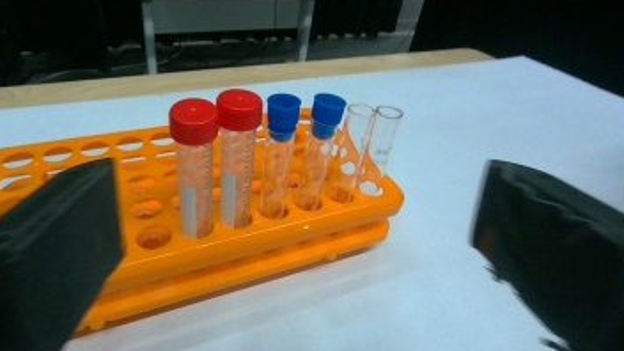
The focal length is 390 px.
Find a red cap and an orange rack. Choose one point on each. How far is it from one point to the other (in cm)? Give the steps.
Red cap: at (194, 123), depth: about 16.2 cm
Orange rack: at (178, 268), depth: about 19.5 cm
Gap across the image: about 7.2 cm
Depth gap = 19.5 - 16.2 = 3.3 cm
Distance = sqrt(gap across the image^2 + depth gap^2) = sqrt(7.2^2 + 3.3^2) = 7.9 cm
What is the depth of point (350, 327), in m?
0.217
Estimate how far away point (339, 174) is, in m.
0.226
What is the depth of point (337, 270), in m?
0.249
